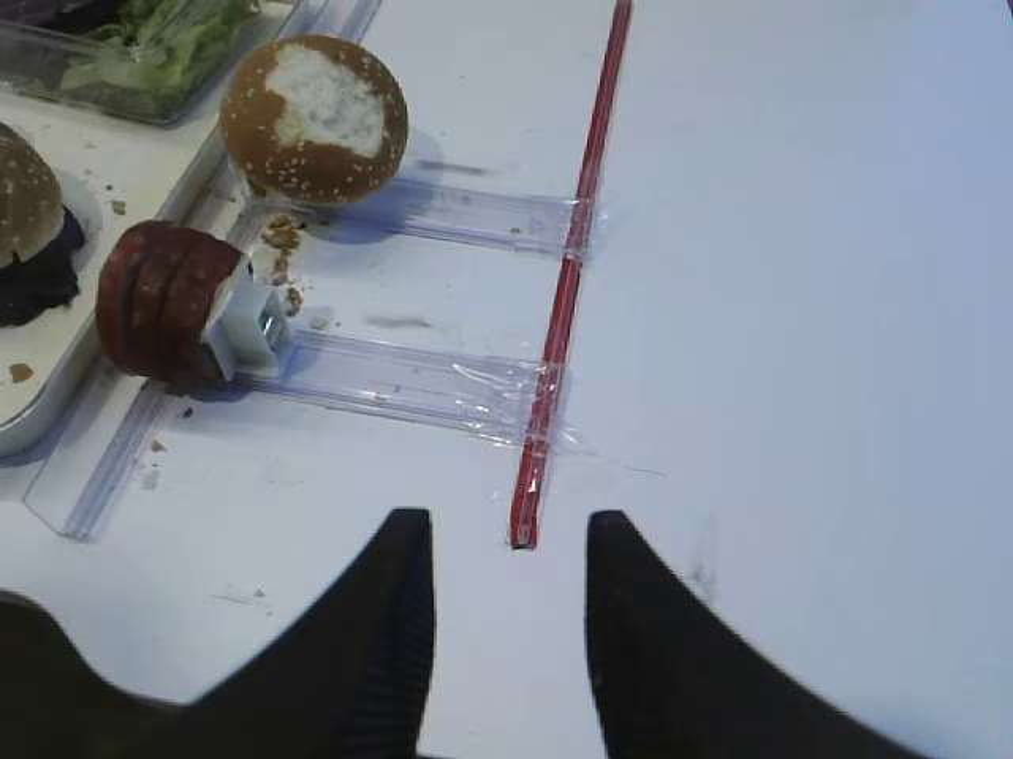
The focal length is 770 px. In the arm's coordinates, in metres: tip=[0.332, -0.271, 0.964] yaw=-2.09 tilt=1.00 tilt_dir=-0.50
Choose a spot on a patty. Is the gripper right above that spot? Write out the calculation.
Patty: at (157, 301)
Where the gripper would land: (512, 751)
Gap right in the picture ~ -0.134 m
Gap up in the picture ~ 0.144 m
Picture right, in the arm's axes = (cos(yaw), sin(yaw)) = (cos(-2.09), sin(-2.09)) = (-0.496, -0.868)
Picture up, in the arm's axes = (-sin(yaw), cos(yaw)) = (0.868, -0.496)
Move = gap right * picture right + gap up * picture up = -0.134 * (-0.496, -0.868) + 0.144 * (0.868, -0.496) = (0.191, 0.045) m
Goal = tip + move = (0.332, -0.271) + (0.191, 0.045) = (0.523, -0.226) m
Length of the move = sqrt(0.191**2 + 0.045**2) = 0.196 m
Lined up (within 0.02 m)? 0.196 >= 0.02, so no
